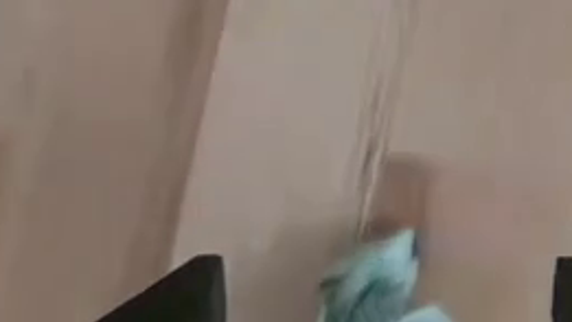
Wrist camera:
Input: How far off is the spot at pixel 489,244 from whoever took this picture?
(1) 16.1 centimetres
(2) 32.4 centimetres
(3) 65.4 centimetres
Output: 1
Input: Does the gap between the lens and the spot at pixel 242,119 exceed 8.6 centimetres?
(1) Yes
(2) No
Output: 1
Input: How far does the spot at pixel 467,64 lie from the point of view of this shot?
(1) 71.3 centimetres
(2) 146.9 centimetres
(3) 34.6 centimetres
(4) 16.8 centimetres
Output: 4
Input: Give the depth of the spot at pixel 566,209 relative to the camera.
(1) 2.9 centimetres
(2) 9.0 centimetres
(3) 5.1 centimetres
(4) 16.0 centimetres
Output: 4
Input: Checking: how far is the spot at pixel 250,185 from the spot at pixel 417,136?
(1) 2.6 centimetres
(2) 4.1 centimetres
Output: 2
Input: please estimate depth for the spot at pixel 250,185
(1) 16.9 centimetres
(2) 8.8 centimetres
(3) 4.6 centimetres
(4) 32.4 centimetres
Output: 1
